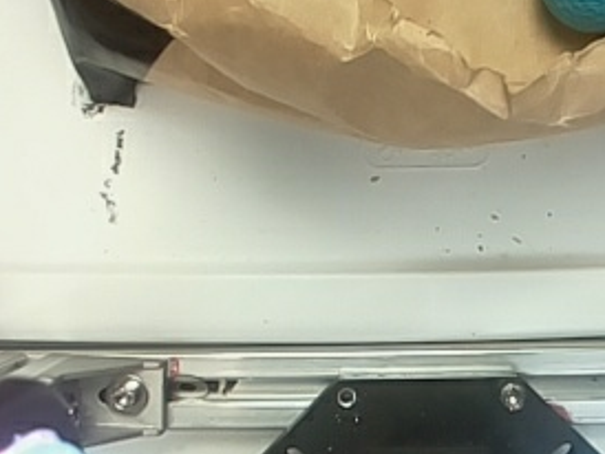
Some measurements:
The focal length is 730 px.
### Given the point at (1, 276) and the point at (584, 91), return the one farther from the camera. Reply in plain English.
Of the point at (1, 276) and the point at (584, 91), the camera is farther from the point at (1, 276).

### Which one is more in the foreground, the point at (301, 175) or the bag @ (389, 58)? Reply in plain English. (Use "n/a" if it's out of view.)
Of the point at (301, 175) and the bag @ (389, 58), the shallower in depth is the bag @ (389, 58).

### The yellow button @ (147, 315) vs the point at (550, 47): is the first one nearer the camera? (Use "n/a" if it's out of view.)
n/a

